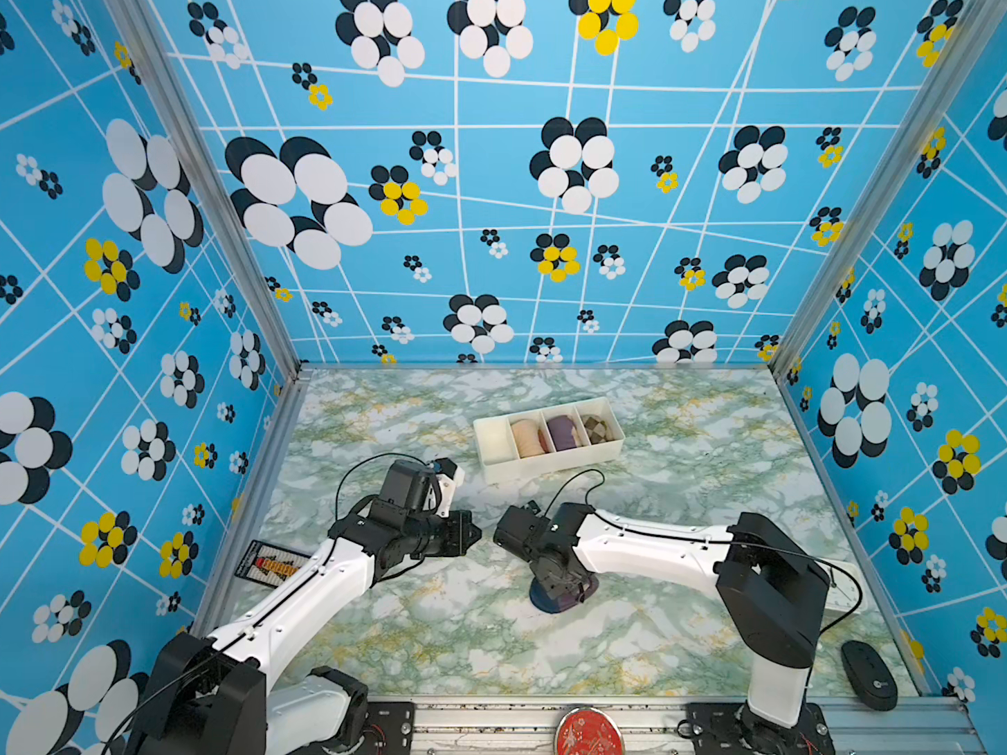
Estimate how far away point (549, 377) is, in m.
1.205
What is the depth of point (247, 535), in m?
0.977
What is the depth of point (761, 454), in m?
1.065
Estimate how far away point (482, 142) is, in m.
0.876
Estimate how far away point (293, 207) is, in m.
0.949
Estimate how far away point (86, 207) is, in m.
0.688
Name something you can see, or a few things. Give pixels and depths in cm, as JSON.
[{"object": "pink rolled sock", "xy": [529, 442], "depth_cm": 101.7}, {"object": "white divided organizer tray", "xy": [523, 437], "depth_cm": 102.2}, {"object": "black computer mouse", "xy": [868, 676], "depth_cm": 77.6}, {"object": "red round badge", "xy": [590, 749], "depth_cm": 70.6}, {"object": "brown patterned rolled sock", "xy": [595, 426], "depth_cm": 104.8}, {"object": "purple rolled sock", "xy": [560, 427], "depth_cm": 104.8}]
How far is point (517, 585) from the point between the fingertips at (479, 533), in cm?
13.4
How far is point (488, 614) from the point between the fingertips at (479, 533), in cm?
14.6
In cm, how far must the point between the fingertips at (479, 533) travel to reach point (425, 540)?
14.7
